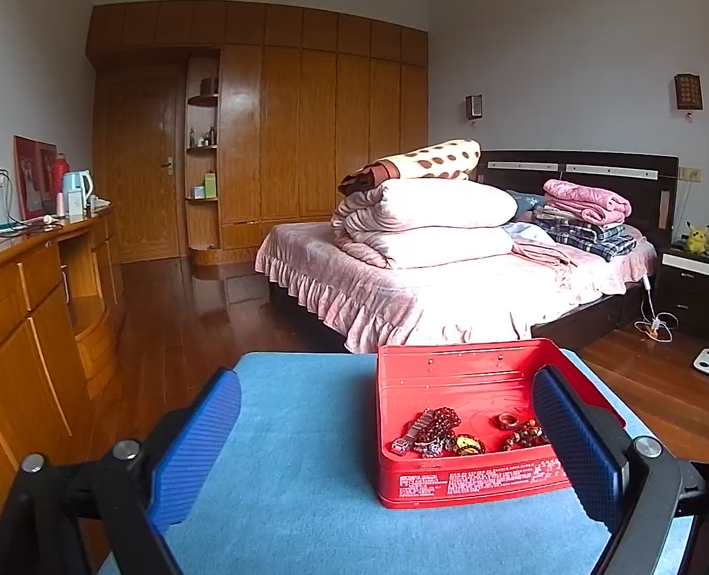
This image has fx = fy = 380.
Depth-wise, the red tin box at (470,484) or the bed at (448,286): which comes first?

The red tin box.

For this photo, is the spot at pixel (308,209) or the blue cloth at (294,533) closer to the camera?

The blue cloth at (294,533).

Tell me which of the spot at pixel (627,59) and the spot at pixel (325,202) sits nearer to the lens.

The spot at pixel (627,59).

